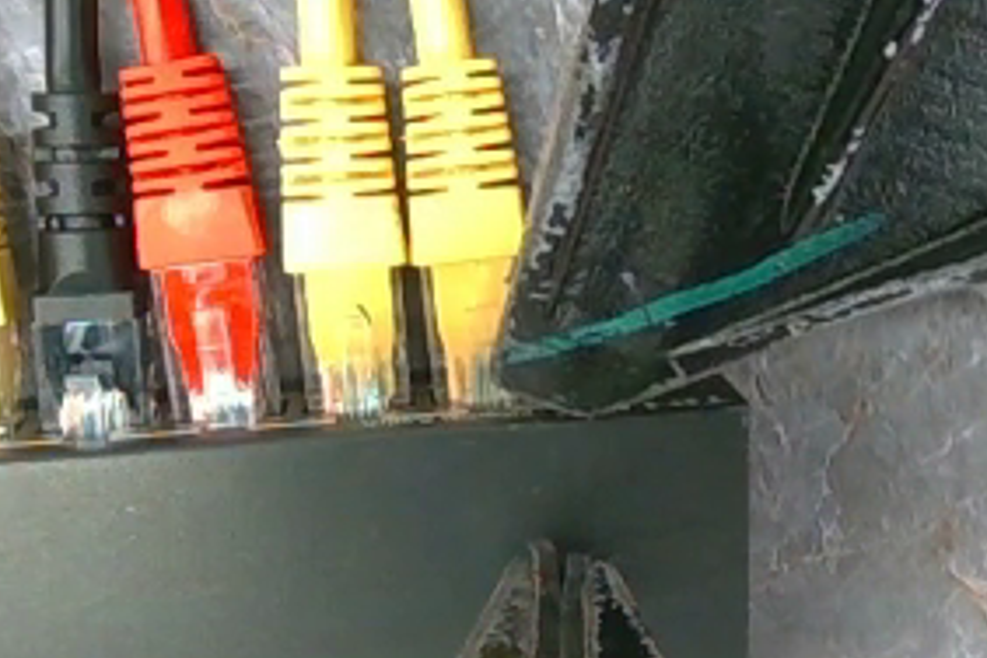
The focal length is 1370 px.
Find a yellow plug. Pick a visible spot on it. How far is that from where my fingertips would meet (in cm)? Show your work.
Where the fingertips would meet: at (563, 597), depth ≈ 14.9 cm
Yellow plug: at (467, 211), depth ≈ 15.2 cm
Ahead = object depth - fingertip depth = 15.2 - 14.9 = 0.3 cm
Right of the fingertips ≈ -1.1 cm
Down from the fingertips ≈ -4.2 cm
Total distance = √(ahead² + right² + down²) = √(0.3² + (-1.1)² + (-4.2)²) = 4.4 cm
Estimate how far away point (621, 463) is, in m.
0.15
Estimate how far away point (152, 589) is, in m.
0.15
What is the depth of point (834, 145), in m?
0.12
